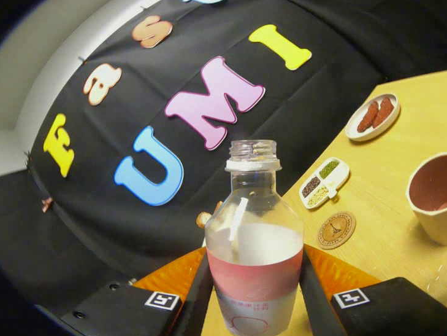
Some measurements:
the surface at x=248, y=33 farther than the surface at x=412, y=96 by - 33.2 cm
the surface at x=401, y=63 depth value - 52.4 cm
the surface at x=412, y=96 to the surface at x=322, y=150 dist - 43.0 cm
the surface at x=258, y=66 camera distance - 70.1 cm
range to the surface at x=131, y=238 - 82.9 cm
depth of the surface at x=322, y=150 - 71.8 cm
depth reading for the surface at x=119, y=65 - 74.6 cm
